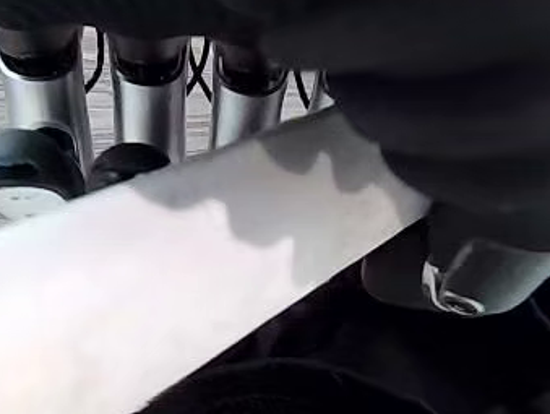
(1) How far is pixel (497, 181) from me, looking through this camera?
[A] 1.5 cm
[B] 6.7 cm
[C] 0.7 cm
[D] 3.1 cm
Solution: B
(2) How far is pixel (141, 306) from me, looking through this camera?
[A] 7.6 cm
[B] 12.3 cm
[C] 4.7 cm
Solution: A
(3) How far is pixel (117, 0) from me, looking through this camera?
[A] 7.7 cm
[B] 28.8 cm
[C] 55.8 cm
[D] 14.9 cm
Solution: A
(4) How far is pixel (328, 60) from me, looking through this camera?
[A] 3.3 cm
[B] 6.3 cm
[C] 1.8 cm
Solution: B
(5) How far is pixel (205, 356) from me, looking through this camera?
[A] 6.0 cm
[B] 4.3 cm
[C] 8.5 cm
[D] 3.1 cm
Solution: C
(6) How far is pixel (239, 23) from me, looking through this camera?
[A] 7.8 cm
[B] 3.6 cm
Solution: A
